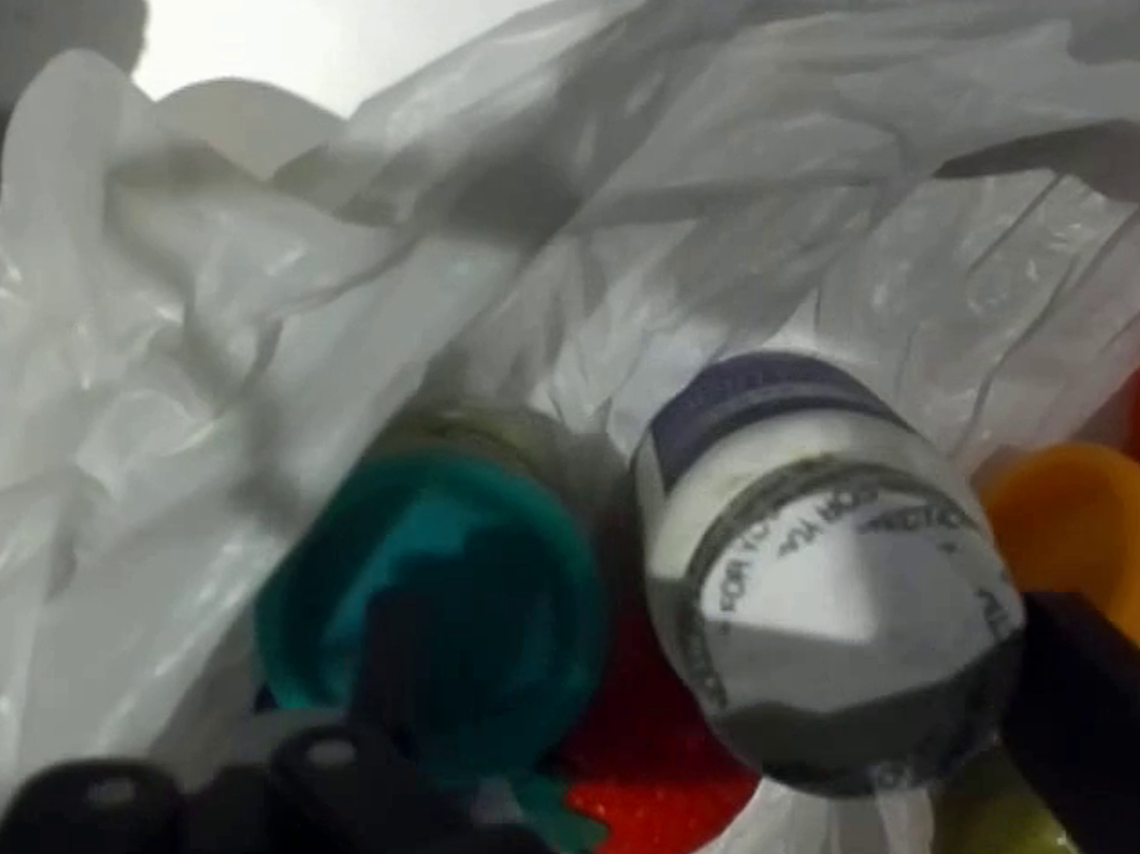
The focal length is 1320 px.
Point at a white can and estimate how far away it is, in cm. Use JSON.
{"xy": [855, 609], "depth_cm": 14.9}
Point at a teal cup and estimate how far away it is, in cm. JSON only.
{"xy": [476, 591], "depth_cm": 19.0}
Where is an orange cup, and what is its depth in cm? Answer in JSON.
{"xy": [1097, 524], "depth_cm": 20.7}
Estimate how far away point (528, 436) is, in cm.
22.2
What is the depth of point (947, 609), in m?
0.148
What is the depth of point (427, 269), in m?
0.158
